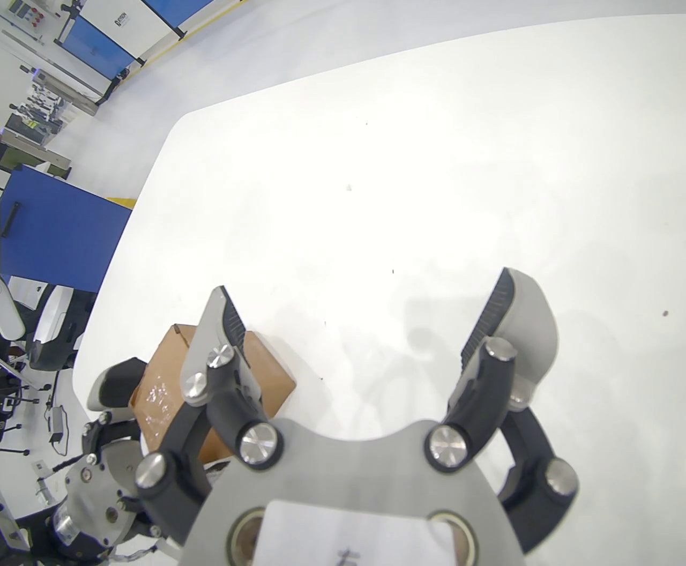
1. What distance is the carton seen at [162, 386] from the camera at? Use centimeters. Roughly is fine.
18
2. Please tell me the depth of pixel [336, 158] as seen from the camera. Use centimeters. Roughly is fine.
29
3. Estimate, in the real 3D scene, the distance from pixel [445, 380] to the carton seen at [162, 386]. Use centimeters. Roughly is fine.
21
4. Identify whichever of pixel [296, 161] and pixel [445, 380] lies farther from the camera.
pixel [296, 161]
5. Hey, which is nearer the camera, pixel [233, 153] or pixel [151, 128]?
pixel [233, 153]
6. Which of pixel [602, 244] or pixel [559, 57] is the shorter distance from the camera?
pixel [602, 244]
7. What is the true 3D distance from pixel [602, 244] to pixel [336, 158]? Use centimeters. Roughly is fine.
24
